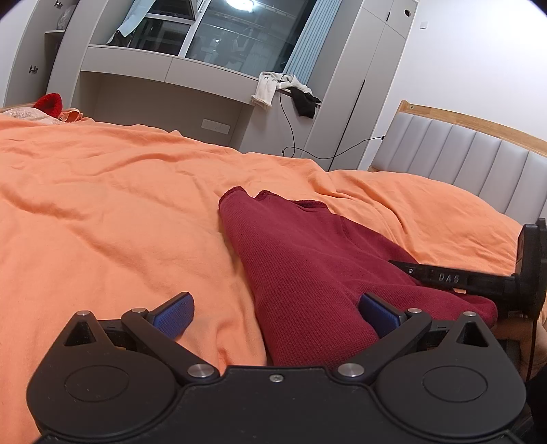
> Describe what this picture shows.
A black gripper is at a piece of dark red fabric lying on a bed with an orange sheet, with a padded headboard, cabinets and a window behind.
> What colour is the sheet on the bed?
Orange
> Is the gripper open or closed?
Open, around some fabric
> Can you tell how far the grey padded headboard @ 478,164 is from the camera?
approximately 87.7 cm
> From the camera's point of view, is the spot @ 307,259 or point 176,216 farther away?
point 176,216
> The orange bedsheet @ 119,205 is how far from the camera?
approximately 21.3 cm
